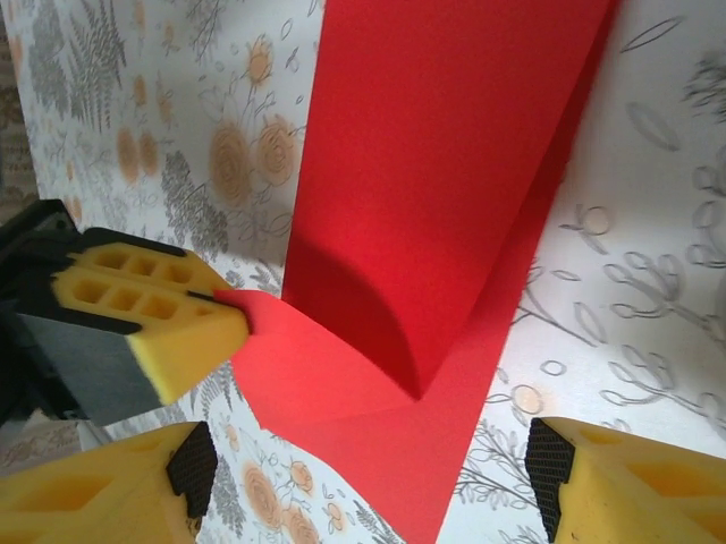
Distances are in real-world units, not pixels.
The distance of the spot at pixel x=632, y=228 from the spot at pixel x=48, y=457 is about 86 cm.
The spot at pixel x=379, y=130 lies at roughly 14 cm from the camera.
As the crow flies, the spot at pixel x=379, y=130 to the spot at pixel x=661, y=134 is 8 cm.
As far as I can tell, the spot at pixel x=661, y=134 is 9 cm from the camera.
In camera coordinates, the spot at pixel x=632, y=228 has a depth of 10 cm.
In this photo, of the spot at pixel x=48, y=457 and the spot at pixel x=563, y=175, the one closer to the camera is the spot at pixel x=563, y=175.
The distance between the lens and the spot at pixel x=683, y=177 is 9 cm.
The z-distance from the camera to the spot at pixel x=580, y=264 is 11 cm.
